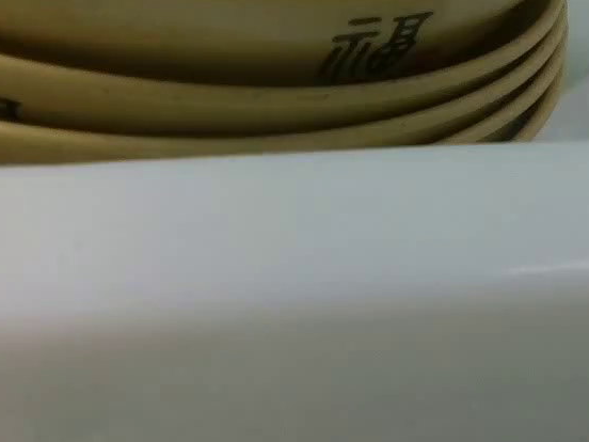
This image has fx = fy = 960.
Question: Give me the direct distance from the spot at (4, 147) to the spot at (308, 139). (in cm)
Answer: 5.5 cm.

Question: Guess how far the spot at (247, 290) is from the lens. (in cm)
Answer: 11.4 cm.

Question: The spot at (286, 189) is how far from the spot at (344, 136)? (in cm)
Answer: 7.2 cm.

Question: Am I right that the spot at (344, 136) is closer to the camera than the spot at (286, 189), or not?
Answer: No.

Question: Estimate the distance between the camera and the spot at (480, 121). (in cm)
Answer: 21.2 cm.

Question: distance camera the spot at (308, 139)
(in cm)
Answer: 19.1 cm.

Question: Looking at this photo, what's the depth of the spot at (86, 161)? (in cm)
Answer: 18.5 cm.

